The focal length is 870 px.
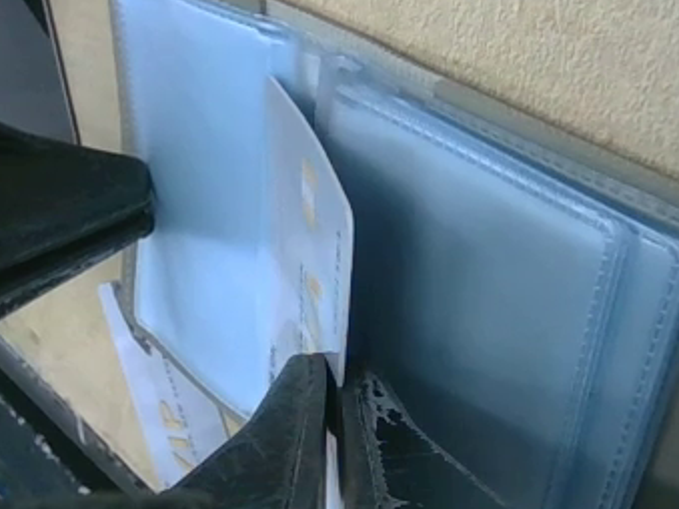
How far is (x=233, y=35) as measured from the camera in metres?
0.161

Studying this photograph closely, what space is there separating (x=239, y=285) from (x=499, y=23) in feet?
0.297

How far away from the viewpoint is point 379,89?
0.448 feet

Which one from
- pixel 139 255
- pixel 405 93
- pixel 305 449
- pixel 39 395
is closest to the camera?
pixel 305 449

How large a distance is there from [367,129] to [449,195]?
19 millimetres

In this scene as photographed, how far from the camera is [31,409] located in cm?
36.6

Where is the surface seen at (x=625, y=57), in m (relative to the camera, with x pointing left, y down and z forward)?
(-0.036, -0.024, 0.106)

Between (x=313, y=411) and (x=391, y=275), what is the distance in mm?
41

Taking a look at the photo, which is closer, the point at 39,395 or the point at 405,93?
the point at 405,93

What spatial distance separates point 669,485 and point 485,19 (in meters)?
0.069

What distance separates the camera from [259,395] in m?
0.197

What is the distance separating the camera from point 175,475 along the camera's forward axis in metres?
0.259

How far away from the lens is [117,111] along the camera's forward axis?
0.221 meters

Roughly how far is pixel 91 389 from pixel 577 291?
218 millimetres

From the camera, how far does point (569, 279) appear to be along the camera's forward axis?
0.118m

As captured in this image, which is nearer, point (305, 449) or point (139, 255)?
point (305, 449)

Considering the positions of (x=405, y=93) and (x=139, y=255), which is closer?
(x=405, y=93)

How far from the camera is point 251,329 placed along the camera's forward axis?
0.191 m

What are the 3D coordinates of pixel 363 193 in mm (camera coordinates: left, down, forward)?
(-4, -10, 145)

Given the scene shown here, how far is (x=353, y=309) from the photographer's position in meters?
0.155

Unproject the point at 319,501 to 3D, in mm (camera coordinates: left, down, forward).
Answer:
(2, 23, 82)

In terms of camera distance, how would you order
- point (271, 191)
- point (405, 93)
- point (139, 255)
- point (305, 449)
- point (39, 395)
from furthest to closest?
point (39, 395), point (139, 255), point (271, 191), point (405, 93), point (305, 449)
